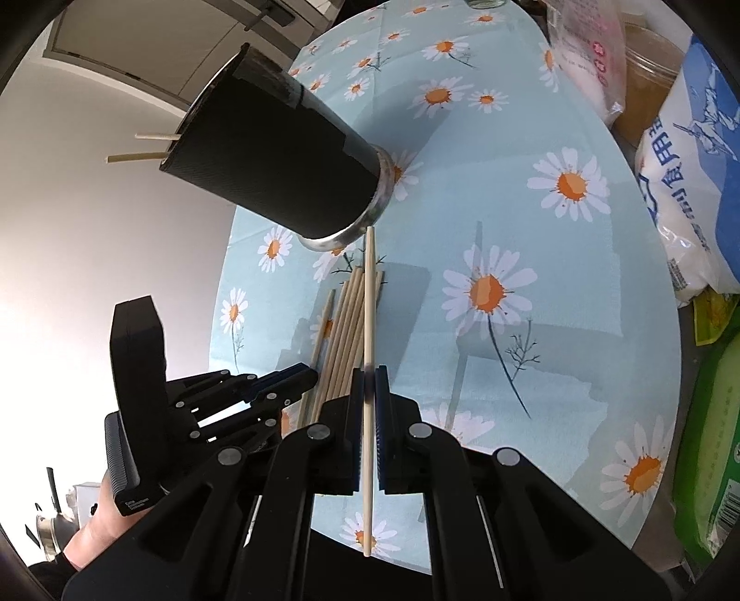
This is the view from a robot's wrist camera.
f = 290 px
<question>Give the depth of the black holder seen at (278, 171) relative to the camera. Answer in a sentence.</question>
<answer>The estimated depth of the black holder seen at (278, 171) from the camera is 16.2 cm.</answer>
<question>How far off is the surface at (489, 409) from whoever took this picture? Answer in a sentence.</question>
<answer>From where the picture was taken, the surface at (489, 409) is about 15.2 cm away.</answer>
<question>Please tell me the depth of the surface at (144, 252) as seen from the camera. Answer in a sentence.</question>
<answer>Looking through the camera, the surface at (144, 252) is about 103.4 cm away.</answer>
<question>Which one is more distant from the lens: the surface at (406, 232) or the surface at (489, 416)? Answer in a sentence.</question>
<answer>When the surface at (406, 232) and the surface at (489, 416) are compared by camera distance, the farther is the surface at (406, 232).</answer>
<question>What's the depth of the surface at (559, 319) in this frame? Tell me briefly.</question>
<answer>The scene depth at the surface at (559, 319) is 13.7 cm.</answer>
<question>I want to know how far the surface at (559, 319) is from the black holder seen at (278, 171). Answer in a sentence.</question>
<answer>Measured point to point, the surface at (559, 319) and the black holder seen at (278, 171) are 19.5 cm apart.</answer>
